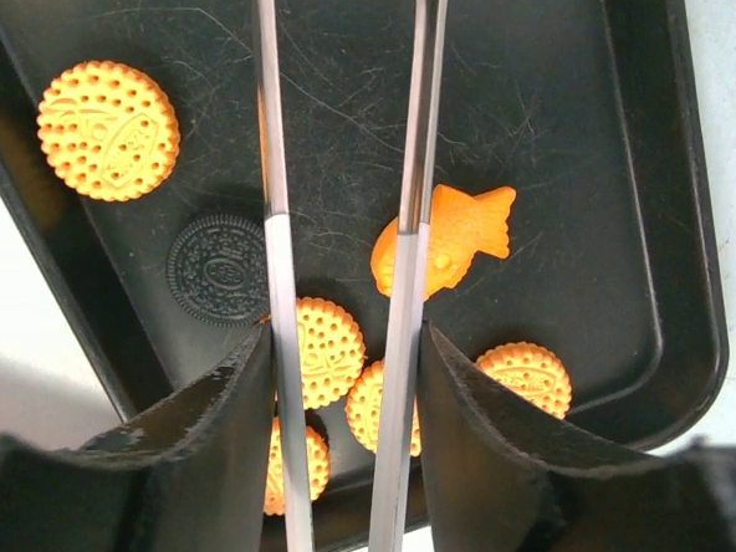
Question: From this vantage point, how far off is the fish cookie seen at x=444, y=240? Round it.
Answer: Roughly 8 in from the viewpoint.

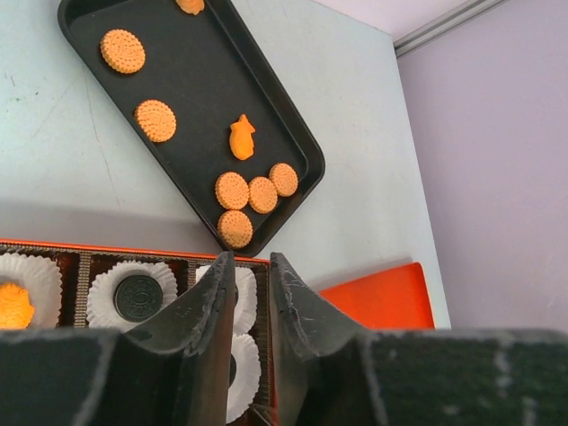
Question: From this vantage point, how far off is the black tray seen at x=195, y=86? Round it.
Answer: Roughly 19 in from the viewpoint.

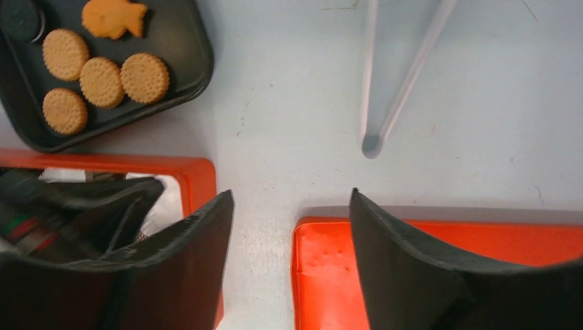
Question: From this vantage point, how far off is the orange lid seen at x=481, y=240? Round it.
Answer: Roughly 10 in from the viewpoint.

